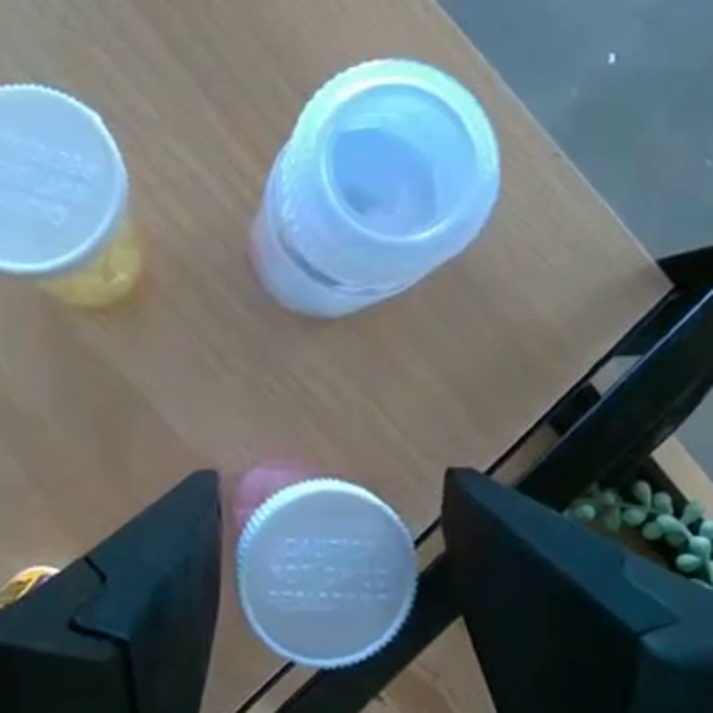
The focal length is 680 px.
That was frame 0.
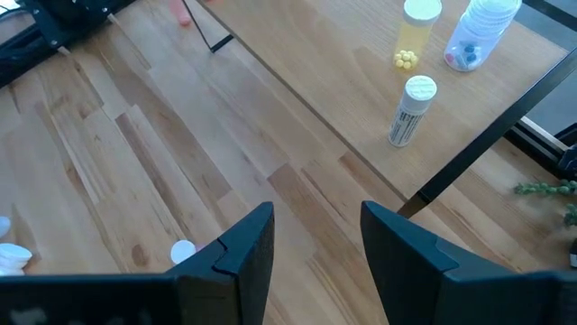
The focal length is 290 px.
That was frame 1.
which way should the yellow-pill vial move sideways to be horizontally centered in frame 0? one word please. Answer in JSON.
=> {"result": "right"}
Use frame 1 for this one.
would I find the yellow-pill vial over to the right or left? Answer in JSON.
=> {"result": "right"}
